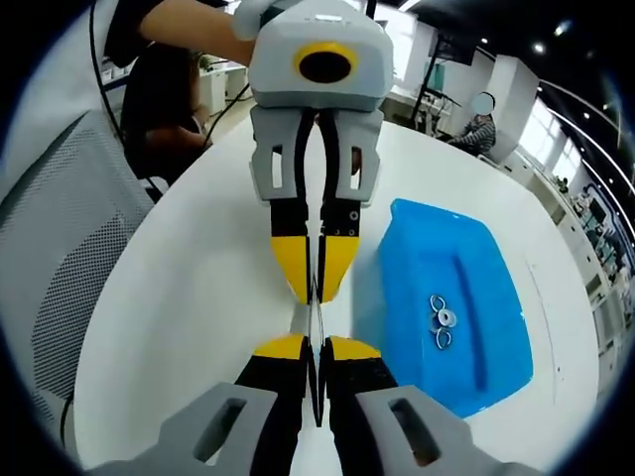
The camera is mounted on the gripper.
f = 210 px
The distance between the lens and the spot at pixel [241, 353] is 12.1 centimetres.
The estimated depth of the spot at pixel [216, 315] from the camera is 13.5 centimetres.
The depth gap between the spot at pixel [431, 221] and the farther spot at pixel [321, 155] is 13.5 centimetres.
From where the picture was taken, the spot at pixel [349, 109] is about 11.1 centimetres away.
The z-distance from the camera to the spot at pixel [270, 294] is 15.4 centimetres.
